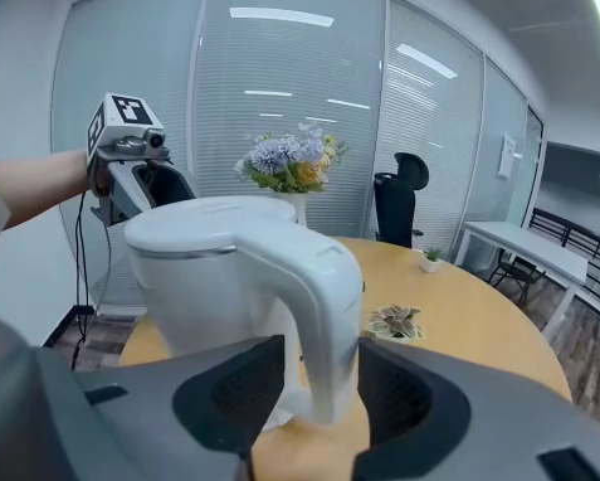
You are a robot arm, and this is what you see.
What's the 3D distance the surface at (481, 309) to the surface at (450, 145) (cm)? Return JSON. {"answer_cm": 141.3}
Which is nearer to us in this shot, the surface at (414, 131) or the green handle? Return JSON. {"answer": null}
What depth would a depth sensor at the camera report for the surface at (267, 110) (cm)? Return JSON. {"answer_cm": 89.9}
